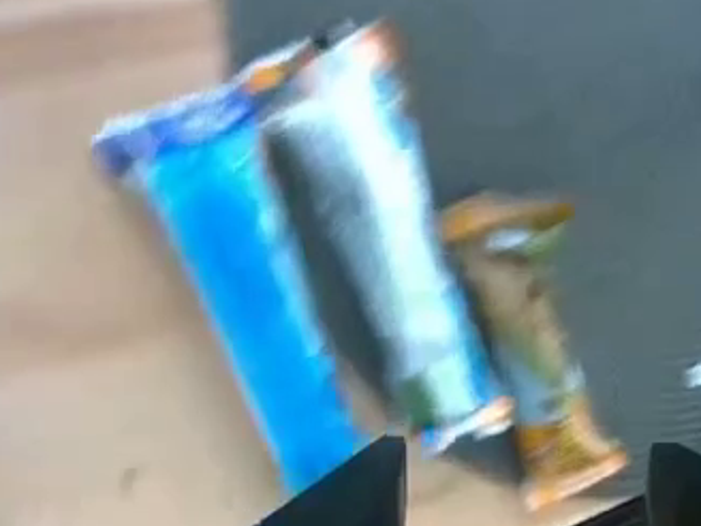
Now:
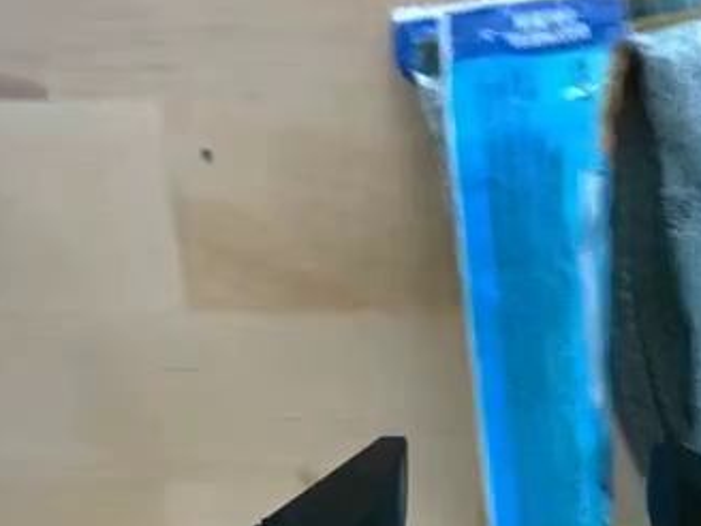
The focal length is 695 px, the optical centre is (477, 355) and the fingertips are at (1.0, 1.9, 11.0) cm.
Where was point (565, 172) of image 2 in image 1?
[249, 211]
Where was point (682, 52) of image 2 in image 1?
[301, 121]
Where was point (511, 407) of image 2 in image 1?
[265, 369]
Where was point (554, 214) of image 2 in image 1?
[250, 240]
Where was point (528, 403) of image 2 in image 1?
[277, 363]
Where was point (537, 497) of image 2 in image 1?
[302, 424]
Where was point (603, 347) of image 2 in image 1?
[310, 314]
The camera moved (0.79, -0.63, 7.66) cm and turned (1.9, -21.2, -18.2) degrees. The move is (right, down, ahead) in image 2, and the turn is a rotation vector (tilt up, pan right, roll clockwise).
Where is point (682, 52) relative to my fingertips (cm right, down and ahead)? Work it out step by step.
Same point in image 1: (301, 121)
Lens distortion: small
Corrected for the turn = (301, 121) rotated by (-1.9, 21.2, 18.2) degrees = (635, 145)
Disparity in y = 145 - 52 = 93 px
Pixels from centre = 145 - 355 = -210 px
Depth = (focal length × move down - pixels from centre × move ahead) / disparity = (695 × (-0.63) - (-210) × 7.66) / 93 = (-437.85 - (-1608.6)) / 93 = 1170.75 / 93 = 12.6 cm
Right of the camera = (x - centre x) × depth / focal length = (682 - 477) × 12.6 / 695 = 3.7 cm
Down from the camera = (y - centre y) × depth / focal length = (52 - 355) × 12.6 / 695 = -5.5 cm
Offset = (right, down, depth) - fingertips = (3.7, -5.5, 12.6) - (1.0, 1.9, 11.0) = (2.7, -7.4, 1.6) cm
Would the fingertips close on that exact spot? no
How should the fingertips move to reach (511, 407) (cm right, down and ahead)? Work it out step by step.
Same point in image 1: (265, 369)
Lens distortion: small
Corrected for the turn = (265, 369) rotated by (-1.9, 21.2, 18.2) degrees = (527, 367)
Disparity in y = 367 - 407 = -40 px
Pixels from centre = 367 - 355 = 12 px
Depth = (focal length × move down - pixels from centre × move ahead) / disparity = (695 × (-0.63) - 12 × 7.66) / (-40) = (-437.85 - 91.92) / (-40) = -529.77 / (-40) = 13.2 cm
Right of the camera = (x - centre x) × depth / focal length = (511 - 477) × 13.2 / 695 = 0.6 cm
Down from the camera = (y - centre y) × depth / focal length = (407 - 355) × 13.2 / 695 = 1.0 cm
Offset = (right, down, depth) - fingertips = (0.6, 1.0, 13.2) - (1.0, 1.9, 11.0) = (-0.4, -0.9, 2.2) cm
Would the fingertips close on that exact spot? no
